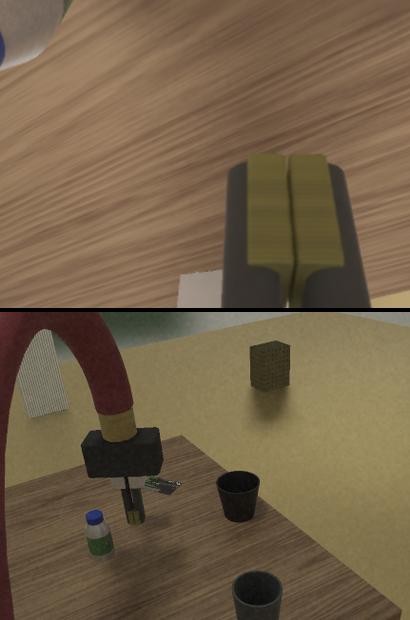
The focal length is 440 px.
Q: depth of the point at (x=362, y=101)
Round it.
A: About 22 cm from the camera.
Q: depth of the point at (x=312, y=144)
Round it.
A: About 25 cm from the camera.
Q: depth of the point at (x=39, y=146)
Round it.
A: About 27 cm from the camera.
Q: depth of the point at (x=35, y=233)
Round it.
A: About 34 cm from the camera.
